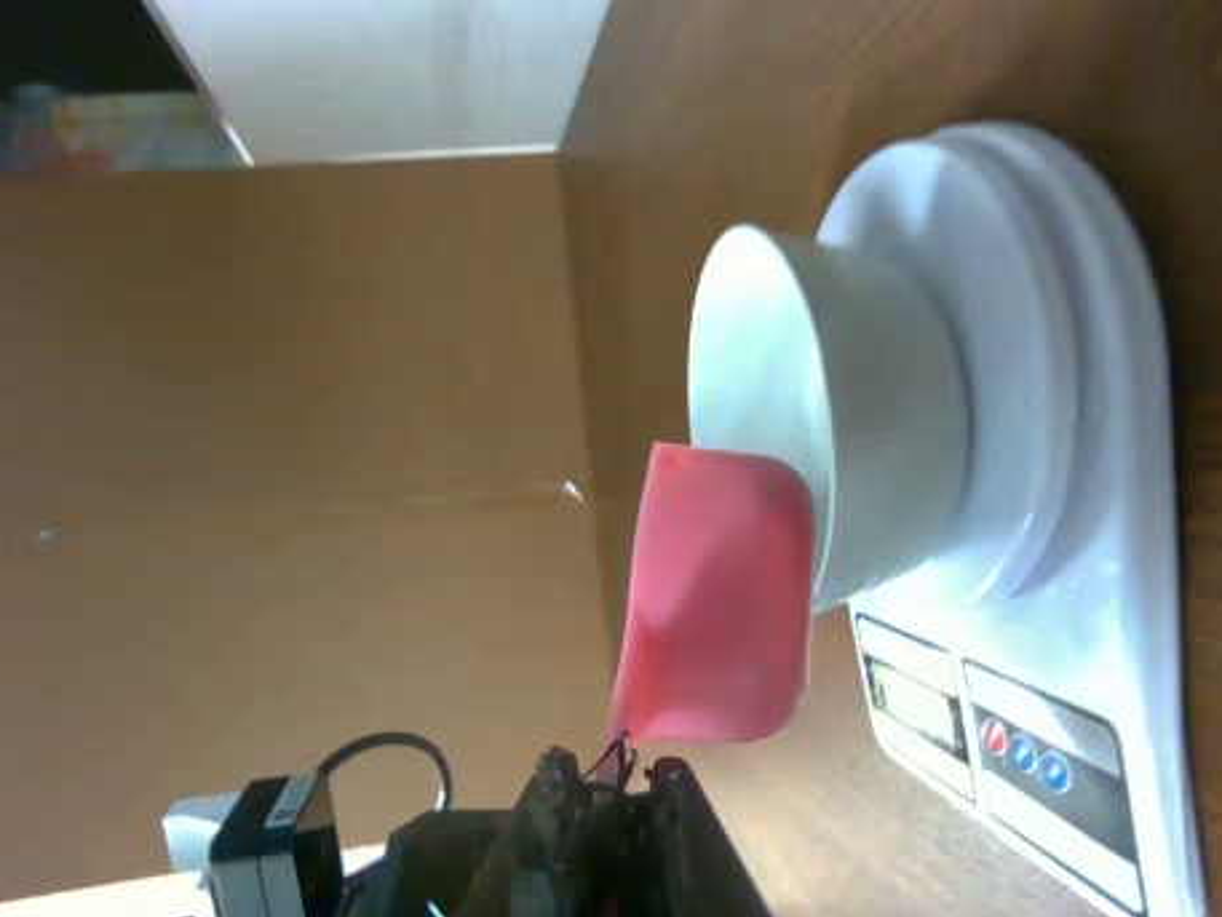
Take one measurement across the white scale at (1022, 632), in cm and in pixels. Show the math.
True span ≈ 21.8 cm
Opposite edges: (977, 124), (1041, 867)
Apparent span = √((1041 − 977)² + (867 − 124)²) = 746 px
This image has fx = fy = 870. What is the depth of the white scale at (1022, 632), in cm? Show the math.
Depth = focal length × true span / apparent span = 870 × 21.8 / 746 = 25.4 cm
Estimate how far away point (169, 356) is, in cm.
96.7
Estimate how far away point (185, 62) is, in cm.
77.2
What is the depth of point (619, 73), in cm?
72.7
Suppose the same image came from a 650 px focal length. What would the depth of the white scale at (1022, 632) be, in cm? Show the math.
Depth = focal length × true span / apparent span = 650 × 21.8 / 746 = 19.0 cm
